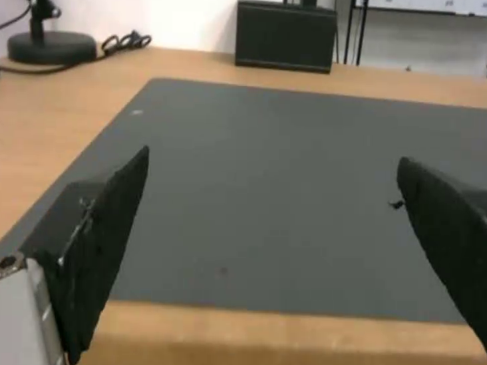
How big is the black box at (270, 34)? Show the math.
Physical span ≈ 19.6 cm
Opposite edges: (236, 32), (334, 40)
Span in the image = √((334 - 236)² + (40 - 32)²) = 98 px
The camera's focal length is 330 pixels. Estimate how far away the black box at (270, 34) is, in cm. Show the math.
Distance from the camera = focal length · physical span / span in the image = 330 · 19.6 / 98 = 66.0 cm
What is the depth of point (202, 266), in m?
0.21
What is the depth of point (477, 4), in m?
2.77
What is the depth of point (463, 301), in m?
0.09
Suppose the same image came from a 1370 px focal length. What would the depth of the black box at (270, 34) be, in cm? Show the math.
Distance from the camera = focal length · physical span / span in the image = 1370 · 19.6 / 98 = 274.0 cm
